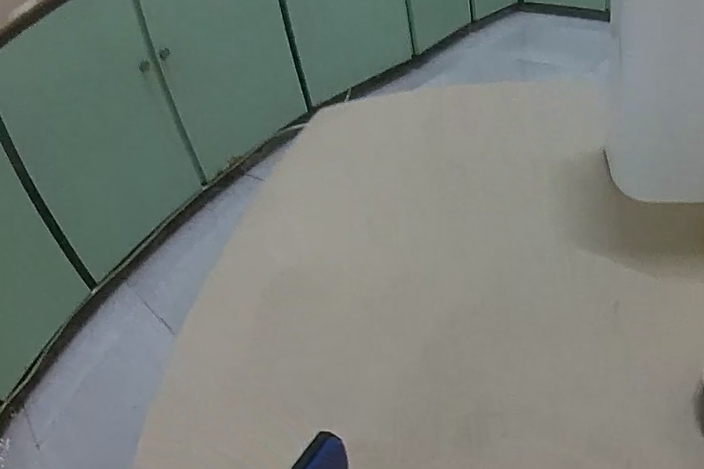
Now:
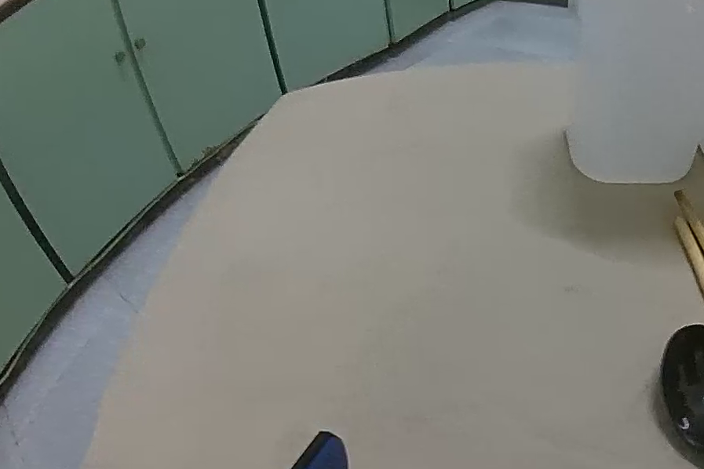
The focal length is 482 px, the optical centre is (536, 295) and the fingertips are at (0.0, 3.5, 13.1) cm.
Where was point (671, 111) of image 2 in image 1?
out of view
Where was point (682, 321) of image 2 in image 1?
out of view
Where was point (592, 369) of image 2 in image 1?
[638, 381]
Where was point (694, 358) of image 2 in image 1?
out of view
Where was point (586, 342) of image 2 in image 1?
[632, 356]
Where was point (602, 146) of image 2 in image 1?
[642, 167]
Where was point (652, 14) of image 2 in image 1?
[692, 44]
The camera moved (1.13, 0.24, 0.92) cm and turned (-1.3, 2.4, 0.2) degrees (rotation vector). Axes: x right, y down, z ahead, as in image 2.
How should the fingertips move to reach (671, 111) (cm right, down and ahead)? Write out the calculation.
In image 1: out of view, so can't triangulate
Estimated depth ≈ 20.0 cm
Right of the camera ≈ 6.1 cm
Down from the camera ≈ -8.3 cm
From the fingertips = (right, down, depth) − fingertips = (6.1, -8.3, 20.0) − (0.0, 3.5, 13.1) = (6.1, -11.8, 6.9) cm
Between the fingers? no
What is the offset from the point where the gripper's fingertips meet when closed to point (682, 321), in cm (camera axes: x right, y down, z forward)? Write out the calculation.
In image 1: out of view, so can't triangulate
Estimated depth ≈ 18.9 cm
Right of the camera ≈ 5.9 cm
Down from the camera ≈ 1.0 cm
From the fingertips = (right, down, depth) − fingertips = (5.9, 1.0, 18.9) − (0.0, 3.5, 13.1) = (5.9, -2.5, 5.8) cm
Between the fingers? no
